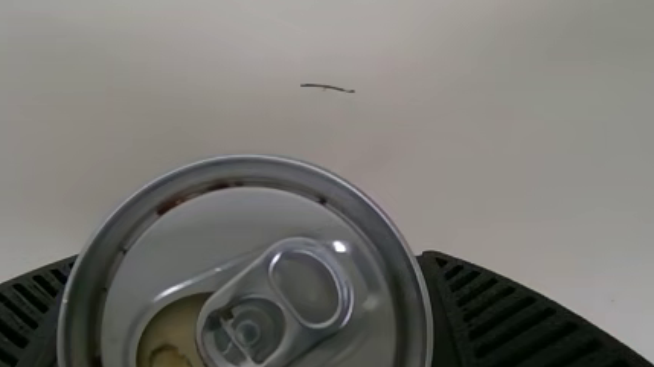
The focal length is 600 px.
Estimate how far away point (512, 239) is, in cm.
24.5
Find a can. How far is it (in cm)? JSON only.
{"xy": [244, 341], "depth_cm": 9.7}
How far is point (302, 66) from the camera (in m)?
0.254
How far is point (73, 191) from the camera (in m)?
0.245
